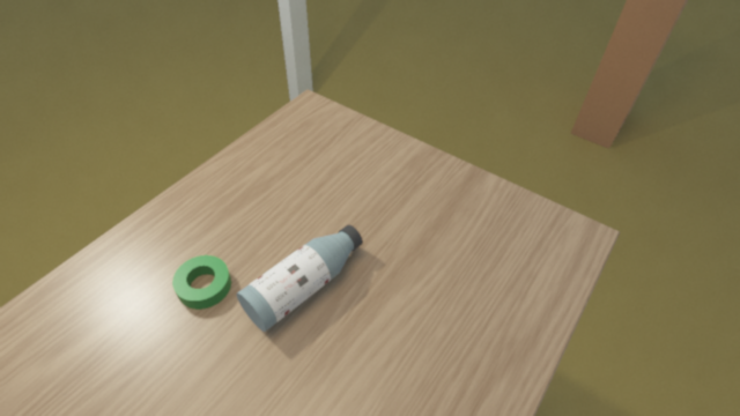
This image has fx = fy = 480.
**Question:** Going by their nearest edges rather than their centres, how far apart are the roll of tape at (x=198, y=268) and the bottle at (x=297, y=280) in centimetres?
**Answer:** 2.6

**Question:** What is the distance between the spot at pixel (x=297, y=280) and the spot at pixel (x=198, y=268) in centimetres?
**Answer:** 13.0

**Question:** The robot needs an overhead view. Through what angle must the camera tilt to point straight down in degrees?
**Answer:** 42

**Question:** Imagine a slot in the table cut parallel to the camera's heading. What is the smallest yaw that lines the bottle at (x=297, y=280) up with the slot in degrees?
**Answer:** 44

